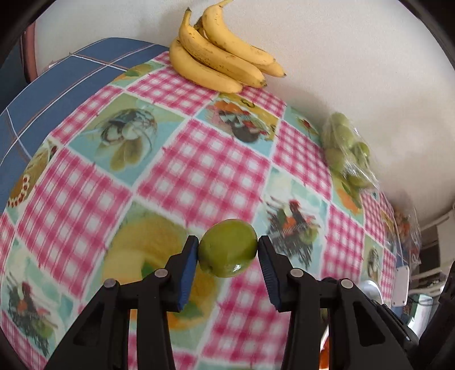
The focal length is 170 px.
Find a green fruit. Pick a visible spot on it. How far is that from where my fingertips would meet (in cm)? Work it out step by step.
Where the fingertips would meet: pixel (226, 241), depth ≈ 13.1 cm
Green fruit: pixel (228, 247), depth ≈ 10.6 cm
Forward = object depth - fingertip depth = 10.6 - 13.1 = -2.5 cm
Right of the fingertips ≈ 0.1 cm
Down from the fingertips ≈ -0.3 cm
Total distance = √(forward² + right² + down²) = √((-2.5)² + 0.1² + (-0.3)²) = 2.5 cm
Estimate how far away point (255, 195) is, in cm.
20.5
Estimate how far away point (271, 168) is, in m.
0.229
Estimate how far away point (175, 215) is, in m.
0.163
